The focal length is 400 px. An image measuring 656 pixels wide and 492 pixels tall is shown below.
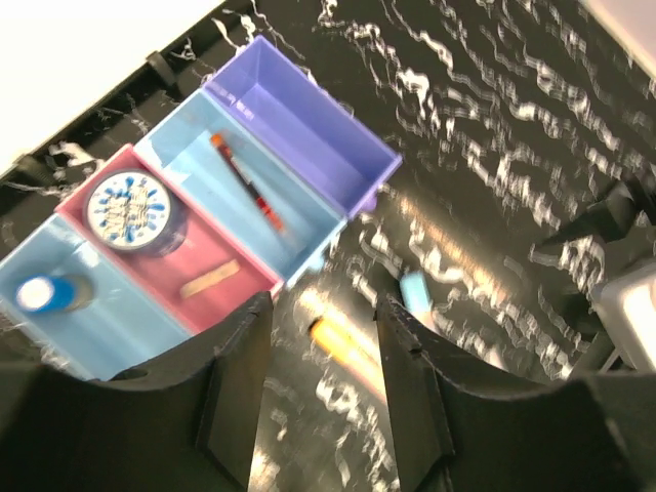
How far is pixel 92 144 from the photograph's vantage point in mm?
379

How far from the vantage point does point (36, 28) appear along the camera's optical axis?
1.013ft

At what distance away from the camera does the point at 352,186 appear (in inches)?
16.36

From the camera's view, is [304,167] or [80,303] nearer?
[80,303]

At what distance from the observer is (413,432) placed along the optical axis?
3.55 inches

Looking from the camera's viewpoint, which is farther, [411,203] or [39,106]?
[411,203]

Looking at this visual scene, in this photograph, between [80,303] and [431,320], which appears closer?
[80,303]

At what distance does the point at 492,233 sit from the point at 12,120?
46.5 centimetres

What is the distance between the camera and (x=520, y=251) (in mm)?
446

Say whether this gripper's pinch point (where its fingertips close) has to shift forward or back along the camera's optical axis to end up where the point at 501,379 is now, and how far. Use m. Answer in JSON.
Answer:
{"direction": "back", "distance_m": 0.078}

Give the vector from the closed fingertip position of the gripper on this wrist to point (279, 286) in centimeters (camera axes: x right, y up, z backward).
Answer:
(-3.8, -1.0, -16.7)

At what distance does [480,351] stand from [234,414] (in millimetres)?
383

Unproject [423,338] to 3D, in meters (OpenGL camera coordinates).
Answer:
(0.023, -0.022, -0.099)

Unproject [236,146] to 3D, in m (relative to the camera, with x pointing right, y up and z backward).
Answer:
(-0.089, 0.099, -0.379)

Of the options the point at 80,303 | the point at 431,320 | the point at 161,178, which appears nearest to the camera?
the point at 161,178

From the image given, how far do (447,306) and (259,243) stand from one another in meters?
0.21

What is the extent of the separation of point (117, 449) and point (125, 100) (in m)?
0.42

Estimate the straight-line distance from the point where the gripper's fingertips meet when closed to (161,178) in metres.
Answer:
0.23

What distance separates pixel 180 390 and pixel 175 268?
33.6 cm

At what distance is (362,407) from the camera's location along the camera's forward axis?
392 millimetres

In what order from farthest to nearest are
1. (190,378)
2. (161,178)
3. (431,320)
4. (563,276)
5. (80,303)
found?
(563,276), (431,320), (80,303), (161,178), (190,378)

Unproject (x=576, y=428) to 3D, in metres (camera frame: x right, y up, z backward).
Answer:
(0.024, -0.017, -0.038)

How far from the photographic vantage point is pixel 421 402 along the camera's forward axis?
0.274 ft

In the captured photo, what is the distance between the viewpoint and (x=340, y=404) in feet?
1.28

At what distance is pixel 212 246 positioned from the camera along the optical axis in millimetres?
382

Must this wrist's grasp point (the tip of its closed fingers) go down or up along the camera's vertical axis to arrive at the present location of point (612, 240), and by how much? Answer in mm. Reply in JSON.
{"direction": "up", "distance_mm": 24}

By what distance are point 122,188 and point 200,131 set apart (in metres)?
0.11
